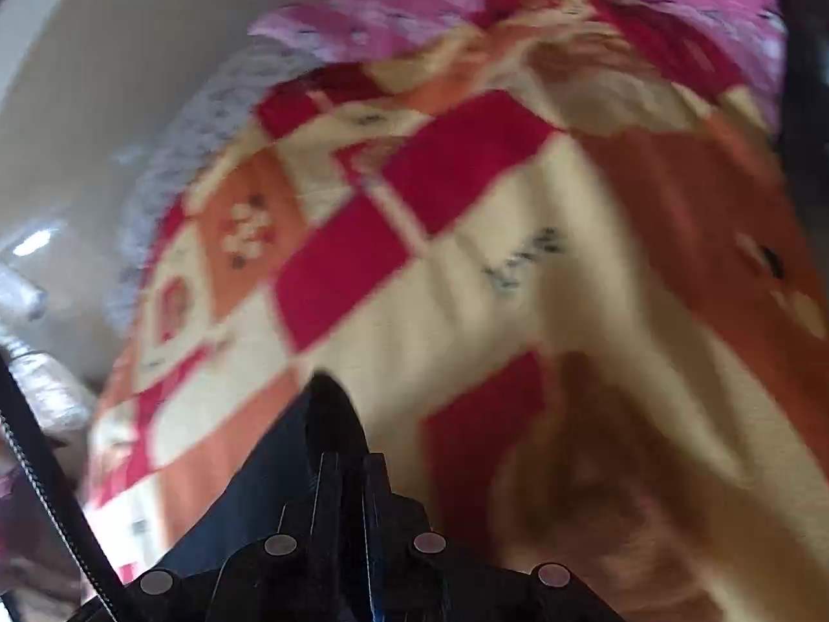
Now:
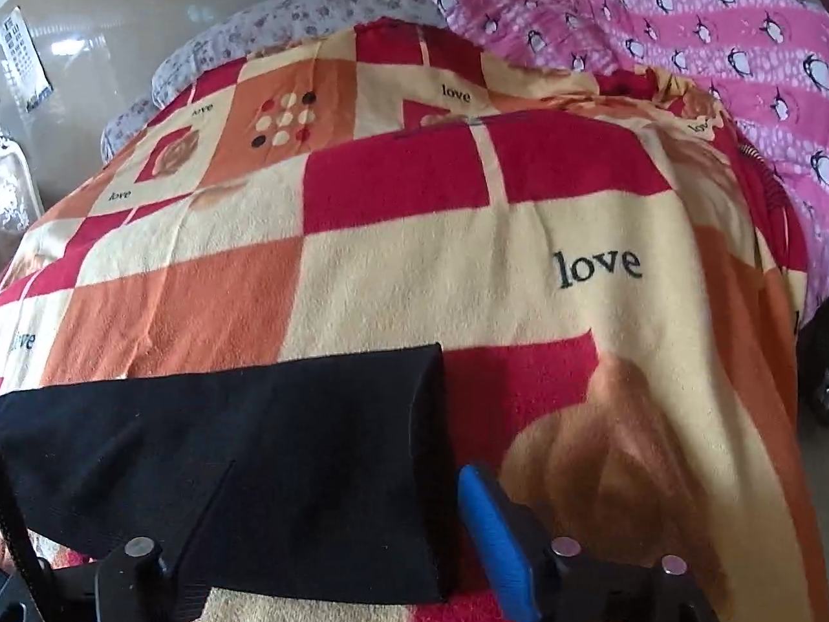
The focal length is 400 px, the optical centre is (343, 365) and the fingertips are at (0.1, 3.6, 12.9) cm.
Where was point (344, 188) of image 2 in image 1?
[307, 299]
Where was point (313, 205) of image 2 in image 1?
[292, 326]
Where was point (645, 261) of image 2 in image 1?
[562, 230]
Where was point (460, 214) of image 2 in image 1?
[399, 280]
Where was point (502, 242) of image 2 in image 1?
[441, 286]
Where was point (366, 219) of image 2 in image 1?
[333, 324]
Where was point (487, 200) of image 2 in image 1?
[412, 253]
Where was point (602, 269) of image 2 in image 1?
[528, 262]
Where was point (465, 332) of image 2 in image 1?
[441, 390]
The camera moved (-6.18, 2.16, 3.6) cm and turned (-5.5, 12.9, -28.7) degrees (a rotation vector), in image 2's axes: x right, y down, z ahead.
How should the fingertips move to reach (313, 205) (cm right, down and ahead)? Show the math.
Same point in image 1: (292, 326)
Lens distortion: small
Corrected for the turn = (292, 326) rotated by (5.5, -12.9, 28.7) degrees = (236, 241)
Shift in x = 236 − 313 = -77 px
Pixels from centre = 236 − 343 = -107 px
Depth = (focal length × move right − pixels from centre × move ahead) ÷ shift = (400 × (-6.18) − (-107) × 3.6) ÷ (-77) = (-2472 − (-385.2)) ÷ (-77) = -2086.8 ÷ (-77) = 27.1 cm
Right of the camera ≈ -2.2 cm
Down from the camera ≈ -11.4 cm
Offset = (right, down, depth) − fingertips = (-2.2, -11.4, 27.1) − (0.1, 3.6, 12.9) = (-2.3, -15.0, 14.2) cm
Between the fingers? no
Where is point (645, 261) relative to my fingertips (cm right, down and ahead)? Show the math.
Same point in image 1: (562, 230)
Lens distortion: too large to triangulate
Depth by eye ≈ 16.7 cm
Right of the camera ≈ 16.5 cm
Down from the camera ≈ -5.7 cm
Offset = (right, down, depth) − fingertips = (16.5, -5.7, 16.7) − (0.1, 3.6, 12.9) = (16.4, -9.3, 3.8) cm
Between the fingers? no
